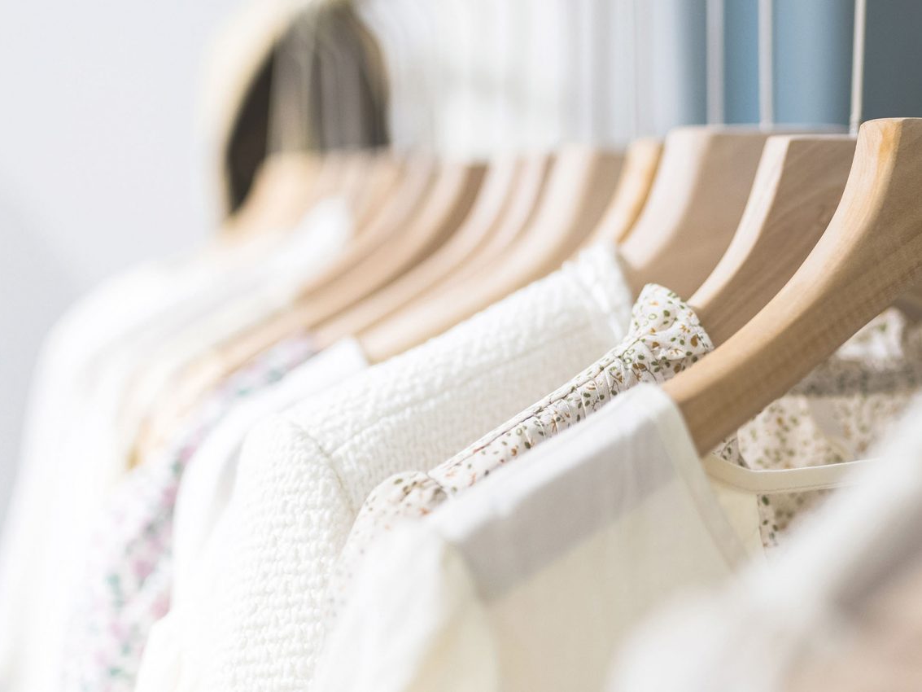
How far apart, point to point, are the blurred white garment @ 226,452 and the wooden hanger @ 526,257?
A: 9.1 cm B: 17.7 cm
B

